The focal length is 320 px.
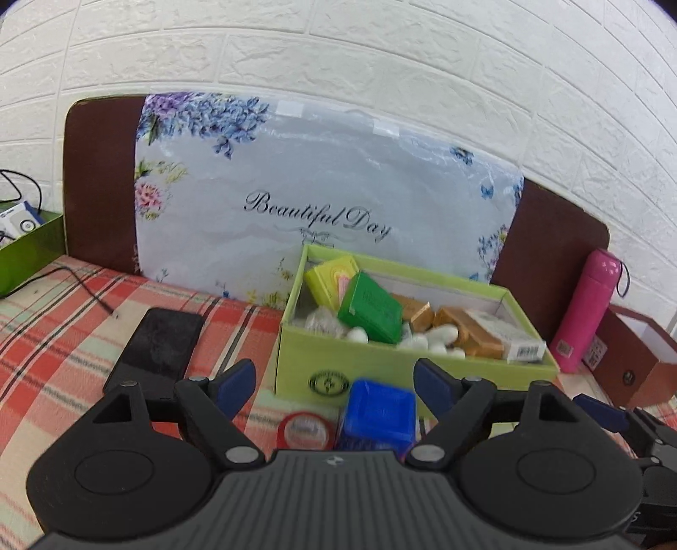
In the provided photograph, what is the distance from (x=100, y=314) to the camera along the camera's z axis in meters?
0.30

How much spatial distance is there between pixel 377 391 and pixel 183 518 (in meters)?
0.21

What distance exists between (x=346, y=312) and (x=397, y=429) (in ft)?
0.34

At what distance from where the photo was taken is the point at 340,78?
0.995 feet

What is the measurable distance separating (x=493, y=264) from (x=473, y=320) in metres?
0.12

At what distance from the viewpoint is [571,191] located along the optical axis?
349 millimetres

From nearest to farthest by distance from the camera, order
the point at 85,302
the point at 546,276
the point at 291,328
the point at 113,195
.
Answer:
the point at 291,328, the point at 85,302, the point at 113,195, the point at 546,276

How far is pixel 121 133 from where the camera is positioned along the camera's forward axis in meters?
0.30

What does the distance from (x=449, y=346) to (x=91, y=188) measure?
1.650 ft

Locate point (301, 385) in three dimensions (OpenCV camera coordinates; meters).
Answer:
(-0.029, 0.088, 0.269)

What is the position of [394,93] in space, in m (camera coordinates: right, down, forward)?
(0.070, -0.223, 0.310)

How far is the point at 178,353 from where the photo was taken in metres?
0.29

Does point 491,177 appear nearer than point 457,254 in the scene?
Yes

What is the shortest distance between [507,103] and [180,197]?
42.7 cm

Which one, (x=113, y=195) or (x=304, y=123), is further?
(x=113, y=195)

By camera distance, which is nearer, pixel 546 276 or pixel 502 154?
pixel 502 154

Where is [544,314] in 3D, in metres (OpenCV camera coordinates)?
(0.333, 0.044, 0.418)

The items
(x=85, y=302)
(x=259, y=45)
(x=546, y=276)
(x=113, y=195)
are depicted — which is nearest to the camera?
(x=259, y=45)

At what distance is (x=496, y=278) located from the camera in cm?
39.2

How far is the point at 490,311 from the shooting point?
0.40 metres

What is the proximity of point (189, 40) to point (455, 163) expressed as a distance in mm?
363

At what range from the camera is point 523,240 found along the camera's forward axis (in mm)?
366

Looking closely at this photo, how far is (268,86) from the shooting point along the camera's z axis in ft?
1.01
